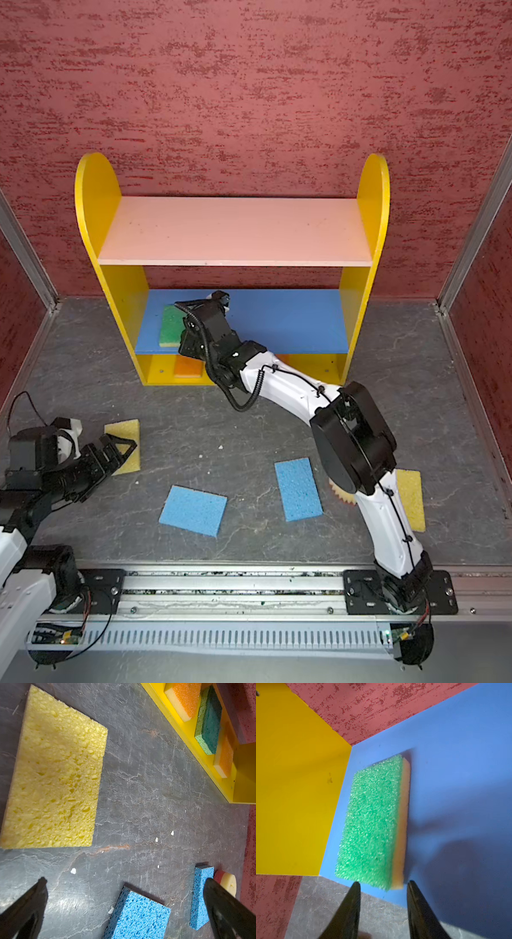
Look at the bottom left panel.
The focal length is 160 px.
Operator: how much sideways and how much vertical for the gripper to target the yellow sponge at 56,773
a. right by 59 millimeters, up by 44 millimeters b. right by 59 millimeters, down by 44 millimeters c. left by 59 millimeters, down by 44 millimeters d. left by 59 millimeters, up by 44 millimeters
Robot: d.
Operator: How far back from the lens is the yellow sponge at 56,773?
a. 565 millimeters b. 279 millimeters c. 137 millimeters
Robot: c.
